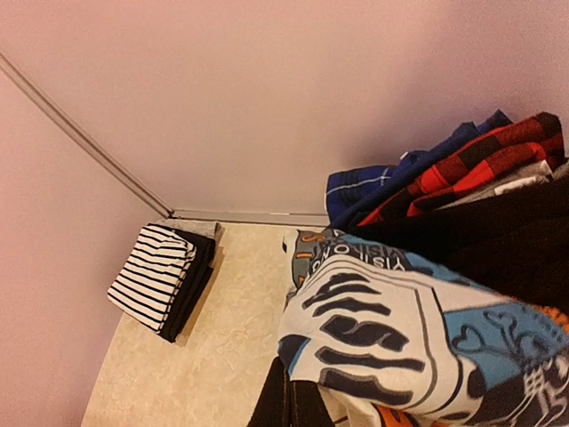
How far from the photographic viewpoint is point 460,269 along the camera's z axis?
0.805 ft

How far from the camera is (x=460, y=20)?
192mm

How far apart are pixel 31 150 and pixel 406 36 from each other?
29.22 inches

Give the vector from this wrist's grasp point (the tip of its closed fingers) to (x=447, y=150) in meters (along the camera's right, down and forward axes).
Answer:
(0.148, -0.110, 0.157)

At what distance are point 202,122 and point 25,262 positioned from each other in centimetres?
52.6

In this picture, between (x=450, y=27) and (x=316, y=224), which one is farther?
(x=316, y=224)

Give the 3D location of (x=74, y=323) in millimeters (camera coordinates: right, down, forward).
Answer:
(-526, 276, 592)

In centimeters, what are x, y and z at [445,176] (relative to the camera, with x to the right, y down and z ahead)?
(13.9, -3.1, 23.8)

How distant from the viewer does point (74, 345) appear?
0.58 meters

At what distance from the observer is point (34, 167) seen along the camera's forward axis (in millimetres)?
519

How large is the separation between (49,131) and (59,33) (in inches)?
11.86

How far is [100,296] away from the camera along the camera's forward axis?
2.175 feet

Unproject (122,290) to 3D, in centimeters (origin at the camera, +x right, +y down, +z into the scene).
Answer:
(-36.6, 17.5, 59.7)

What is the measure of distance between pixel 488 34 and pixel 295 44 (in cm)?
18.6

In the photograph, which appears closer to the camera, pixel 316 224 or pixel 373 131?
pixel 373 131

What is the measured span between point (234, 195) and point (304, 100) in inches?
12.16

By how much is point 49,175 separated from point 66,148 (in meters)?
0.08

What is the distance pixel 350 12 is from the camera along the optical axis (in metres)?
0.23

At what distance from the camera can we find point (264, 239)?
58.3 centimetres

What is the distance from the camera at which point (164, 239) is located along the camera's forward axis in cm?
63.9

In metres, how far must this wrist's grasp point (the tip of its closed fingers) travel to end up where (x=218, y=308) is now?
0.48

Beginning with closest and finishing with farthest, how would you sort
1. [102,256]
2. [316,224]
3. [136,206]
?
1. [316,224]
2. [102,256]
3. [136,206]

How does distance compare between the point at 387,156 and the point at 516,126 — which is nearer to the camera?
the point at 516,126

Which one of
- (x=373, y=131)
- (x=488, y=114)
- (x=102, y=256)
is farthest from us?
(x=102, y=256)

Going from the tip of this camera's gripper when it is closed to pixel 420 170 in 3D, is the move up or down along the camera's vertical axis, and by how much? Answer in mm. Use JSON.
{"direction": "up", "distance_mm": 92}

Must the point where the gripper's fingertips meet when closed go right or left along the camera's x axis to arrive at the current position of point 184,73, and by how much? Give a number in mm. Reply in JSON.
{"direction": "left", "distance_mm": 135}

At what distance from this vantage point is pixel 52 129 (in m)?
0.55
